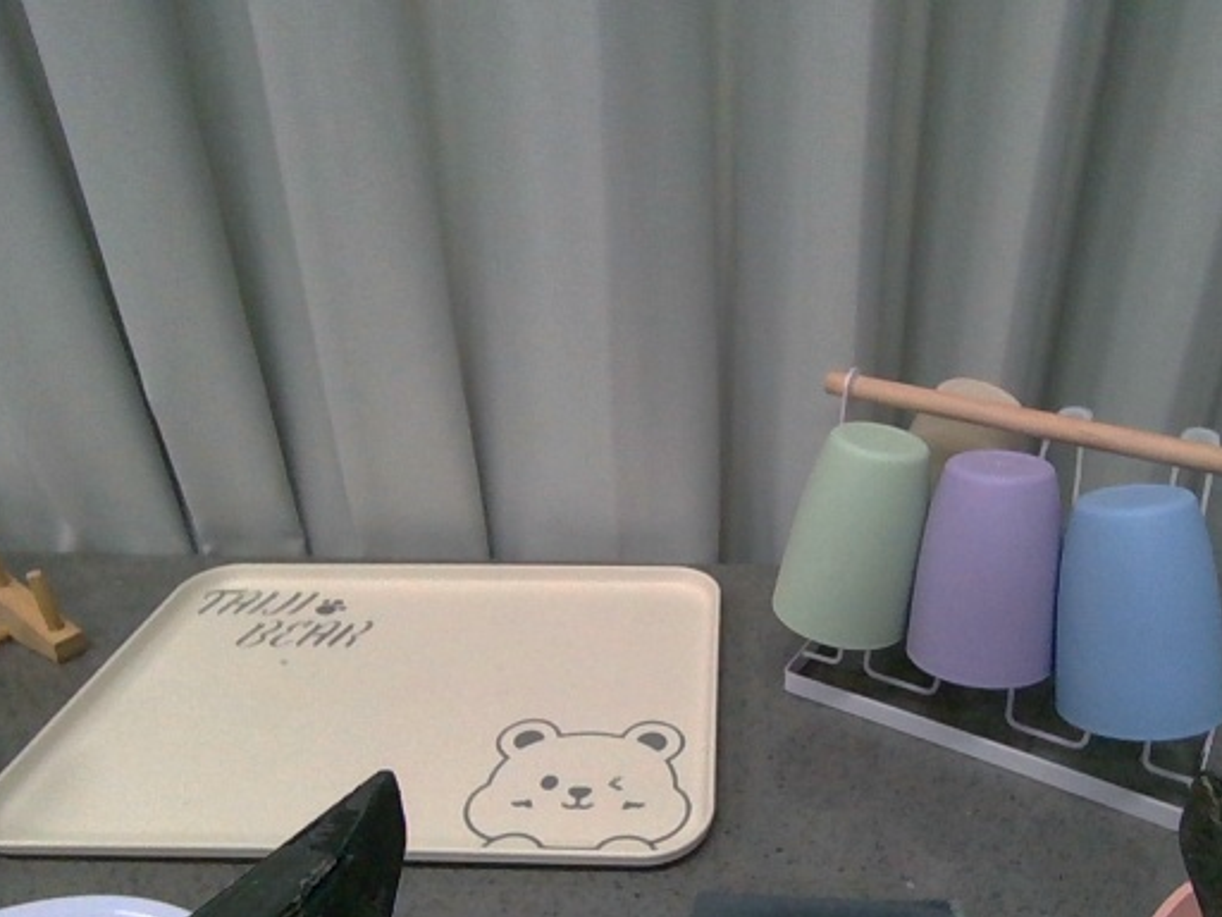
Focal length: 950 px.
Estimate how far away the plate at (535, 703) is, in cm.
56.4
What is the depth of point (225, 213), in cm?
60.1
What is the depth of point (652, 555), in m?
0.714
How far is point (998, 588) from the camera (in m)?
0.460
